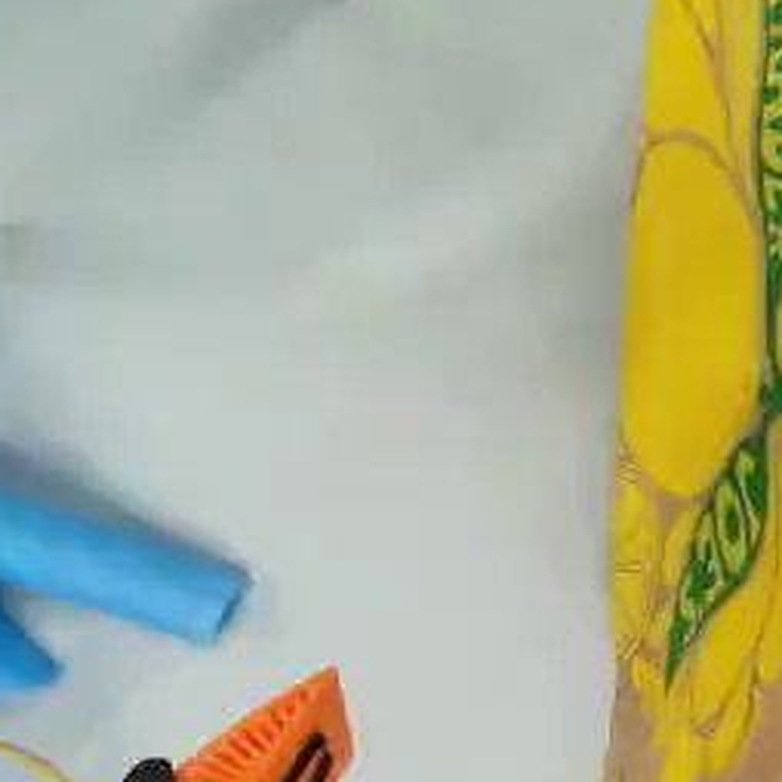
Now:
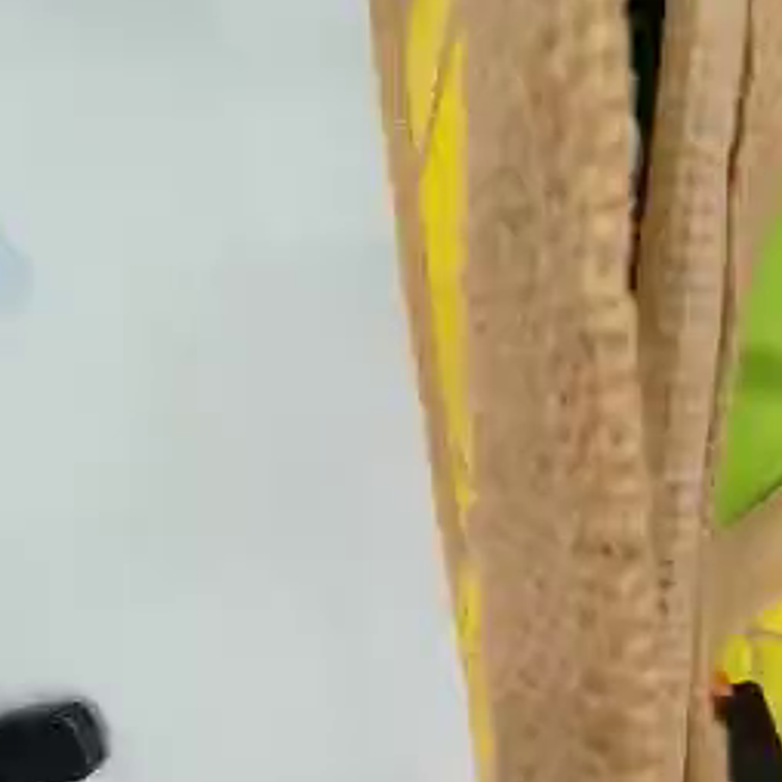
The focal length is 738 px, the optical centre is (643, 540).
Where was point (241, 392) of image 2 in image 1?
[499, 703]
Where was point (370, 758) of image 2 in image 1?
out of view
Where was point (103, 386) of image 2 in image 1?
[360, 708]
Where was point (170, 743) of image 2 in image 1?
out of view
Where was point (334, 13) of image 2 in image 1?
[574, 309]
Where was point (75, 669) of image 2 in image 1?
out of view
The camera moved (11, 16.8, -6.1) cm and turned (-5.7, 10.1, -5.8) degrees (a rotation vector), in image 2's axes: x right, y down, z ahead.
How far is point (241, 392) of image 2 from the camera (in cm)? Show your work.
Match in image 1: (499, 703)
Lens distortion: small
Without the rotation = (499, 703) rotated by (5.7, -10.1, 5.8) degrees = (348, 611)
Shift in y = 611 - 392 = 219 px
Pixels from centre = 611 - 540 = 71 px
Depth = (focal length * move down - pixels from centre * move ahead) / shift = (738 * 16.8 - 71 * (-6.1)) / 219 = (12398.4 - (-433.1)) / 219 = 12831.5 / 219 = 58.6 cm
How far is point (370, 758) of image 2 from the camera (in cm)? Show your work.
Match in image 1: out of view, so can't triangulate
Depth by eye: about 66.7 cm
